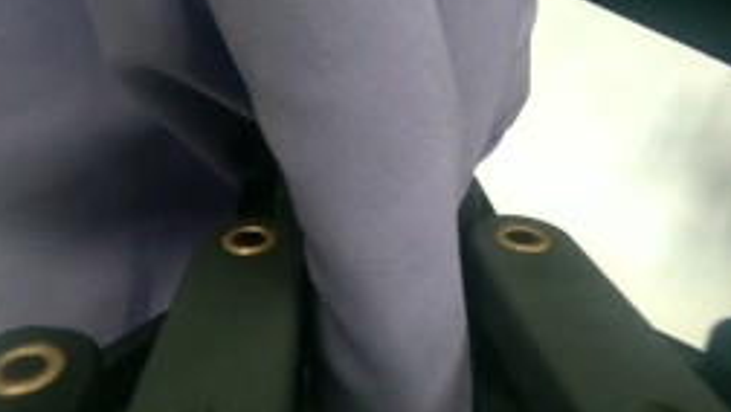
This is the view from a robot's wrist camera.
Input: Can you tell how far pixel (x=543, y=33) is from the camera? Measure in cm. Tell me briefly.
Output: Along the camera's viewing axis, pixel (x=543, y=33) is 49.4 cm out.
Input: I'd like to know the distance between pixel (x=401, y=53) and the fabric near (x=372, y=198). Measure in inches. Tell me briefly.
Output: A straight line from pixel (x=401, y=53) to the fabric near (x=372, y=198) would be 0.6 in long.
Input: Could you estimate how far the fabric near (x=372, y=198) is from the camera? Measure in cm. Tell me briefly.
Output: Seen from the camera, the fabric near (x=372, y=198) lies at a depth of 7.0 cm.
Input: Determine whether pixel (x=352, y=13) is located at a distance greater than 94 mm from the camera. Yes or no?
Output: no
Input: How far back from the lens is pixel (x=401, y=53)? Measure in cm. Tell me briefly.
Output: Relative to the camera, pixel (x=401, y=53) sits at a depth of 6.7 cm.
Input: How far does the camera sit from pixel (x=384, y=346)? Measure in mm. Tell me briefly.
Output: In camera coordinates, pixel (x=384, y=346) has a depth of 72 mm.
